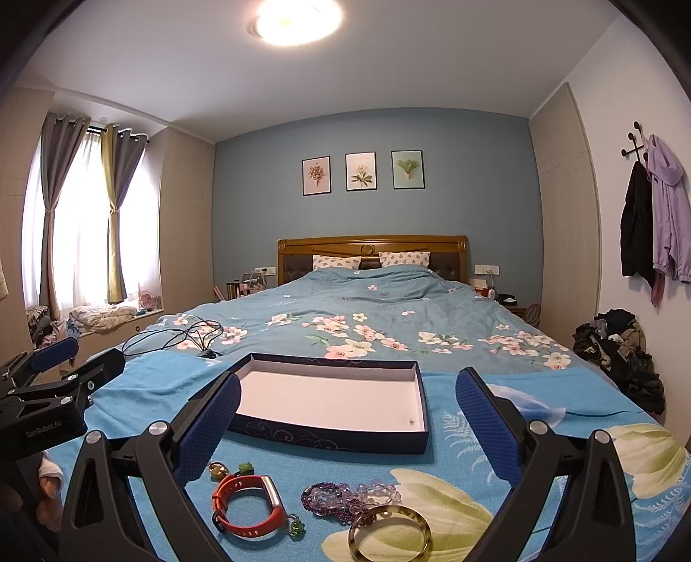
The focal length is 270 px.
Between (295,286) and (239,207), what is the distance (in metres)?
1.448

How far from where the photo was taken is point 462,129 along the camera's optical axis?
2028 millimetres

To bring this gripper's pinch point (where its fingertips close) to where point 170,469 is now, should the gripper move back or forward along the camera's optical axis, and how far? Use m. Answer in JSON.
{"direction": "back", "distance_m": 0.083}

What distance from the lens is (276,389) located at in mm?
387

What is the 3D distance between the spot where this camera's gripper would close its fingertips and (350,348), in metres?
0.583

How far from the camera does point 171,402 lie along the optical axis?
0.315 meters

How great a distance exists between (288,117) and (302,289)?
193.3 cm

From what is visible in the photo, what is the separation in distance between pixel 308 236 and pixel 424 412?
96.07 inches

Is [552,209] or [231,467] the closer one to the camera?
[231,467]

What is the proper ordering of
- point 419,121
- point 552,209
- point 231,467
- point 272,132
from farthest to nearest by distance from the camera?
point 272,132 → point 419,121 → point 552,209 → point 231,467

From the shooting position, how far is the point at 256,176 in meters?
2.566

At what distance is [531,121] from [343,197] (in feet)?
7.203

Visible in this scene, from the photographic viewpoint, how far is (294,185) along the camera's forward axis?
2.499 m

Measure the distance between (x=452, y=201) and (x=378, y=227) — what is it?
2.464 ft

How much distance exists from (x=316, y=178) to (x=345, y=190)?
33.3 cm

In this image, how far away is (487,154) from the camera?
79.57 inches

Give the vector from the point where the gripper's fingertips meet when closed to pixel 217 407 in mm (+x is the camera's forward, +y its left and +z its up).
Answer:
(-45, 49, -4)

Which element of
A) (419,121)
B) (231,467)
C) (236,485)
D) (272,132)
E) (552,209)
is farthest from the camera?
(272,132)

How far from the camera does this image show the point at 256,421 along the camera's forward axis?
26.4cm

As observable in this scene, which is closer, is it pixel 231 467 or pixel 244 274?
pixel 231 467

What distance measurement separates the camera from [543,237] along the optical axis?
2020 mm

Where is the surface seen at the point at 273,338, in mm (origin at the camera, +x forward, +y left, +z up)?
(750, 214, -113)

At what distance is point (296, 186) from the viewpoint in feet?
8.180

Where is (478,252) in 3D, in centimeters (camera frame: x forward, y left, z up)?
(222.8, -122.3, 43.4)

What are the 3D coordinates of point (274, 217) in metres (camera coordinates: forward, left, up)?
(2.604, 0.755, 0.850)

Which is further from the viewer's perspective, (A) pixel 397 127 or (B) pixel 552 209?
(A) pixel 397 127

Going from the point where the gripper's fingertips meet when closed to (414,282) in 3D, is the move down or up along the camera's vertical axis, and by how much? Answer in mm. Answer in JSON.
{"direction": "up", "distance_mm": 160}
